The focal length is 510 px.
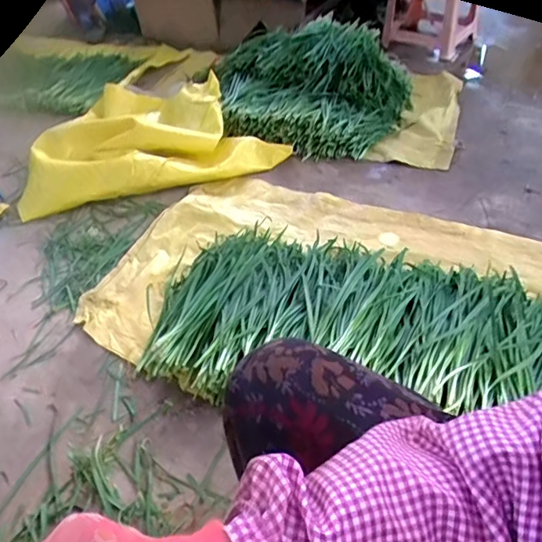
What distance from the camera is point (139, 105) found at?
56.15 inches

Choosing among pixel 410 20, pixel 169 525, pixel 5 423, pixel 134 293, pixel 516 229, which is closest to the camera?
pixel 169 525

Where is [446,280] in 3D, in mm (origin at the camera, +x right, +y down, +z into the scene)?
(308, 17, 890)

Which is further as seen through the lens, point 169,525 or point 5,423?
point 5,423

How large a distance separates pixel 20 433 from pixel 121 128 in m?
0.732

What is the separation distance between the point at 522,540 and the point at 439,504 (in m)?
0.048

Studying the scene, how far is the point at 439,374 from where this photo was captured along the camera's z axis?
0.676 meters

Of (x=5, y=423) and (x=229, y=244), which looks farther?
(x=229, y=244)

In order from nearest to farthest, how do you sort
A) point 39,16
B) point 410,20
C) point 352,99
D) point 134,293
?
1. point 134,293
2. point 352,99
3. point 410,20
4. point 39,16

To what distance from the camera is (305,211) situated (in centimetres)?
114.2

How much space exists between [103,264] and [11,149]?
648 mm

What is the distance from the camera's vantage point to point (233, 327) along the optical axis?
0.818 m

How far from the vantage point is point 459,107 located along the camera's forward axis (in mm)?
1364

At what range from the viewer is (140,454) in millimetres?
751

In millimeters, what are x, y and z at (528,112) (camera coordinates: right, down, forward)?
(698, -430, 1370)

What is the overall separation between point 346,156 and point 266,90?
28.7 centimetres

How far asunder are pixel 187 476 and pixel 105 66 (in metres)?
1.371

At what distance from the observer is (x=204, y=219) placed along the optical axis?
1109 mm

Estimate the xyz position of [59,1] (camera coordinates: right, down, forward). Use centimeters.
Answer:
(-85.3, -108.7, 204.1)

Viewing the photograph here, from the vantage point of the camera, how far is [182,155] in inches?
48.09

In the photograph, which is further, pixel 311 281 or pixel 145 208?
pixel 145 208

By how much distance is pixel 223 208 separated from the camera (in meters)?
1.171

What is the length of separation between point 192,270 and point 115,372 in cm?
23.8
